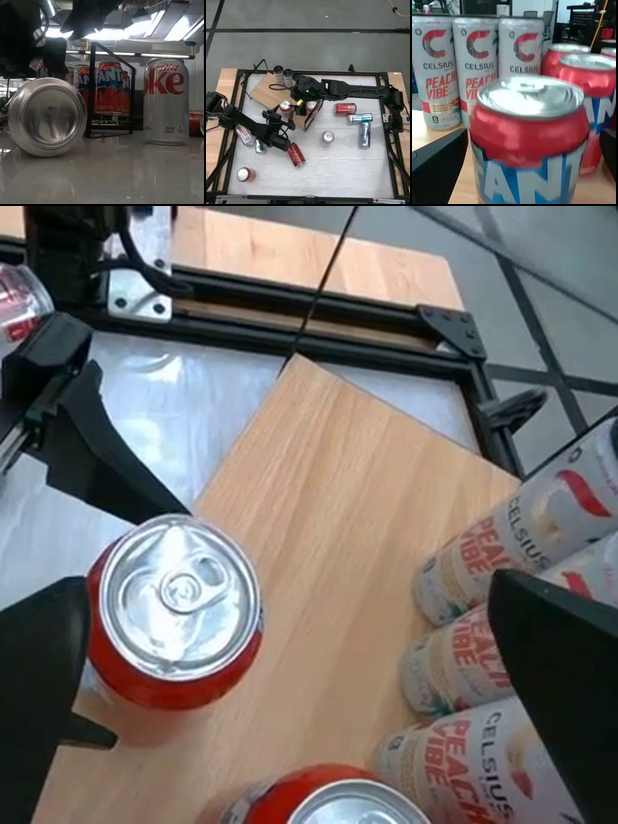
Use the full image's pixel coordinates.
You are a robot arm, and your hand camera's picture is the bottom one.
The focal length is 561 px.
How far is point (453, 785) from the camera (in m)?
0.219
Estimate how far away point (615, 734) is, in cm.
7.8
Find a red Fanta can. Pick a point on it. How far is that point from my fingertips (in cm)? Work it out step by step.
Where the fingertips would meet: pixel (289, 611), depth ~ 10.9 cm
Red Fanta can: pixel (175, 610), depth ~ 17.6 cm
Ahead = object depth - fingertip depth = 17.6 - 10.9 = 6.7 cm
Right of the fingertips ~ -2.9 cm
Down from the fingertips ~ 1.1 cm
Distance = sqrt(ahead**2 + right**2 + down**2) = sqrt(6.7**2 + (-2.9)**2 + 1.1**2) = 7.4 cm
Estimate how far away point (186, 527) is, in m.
0.192
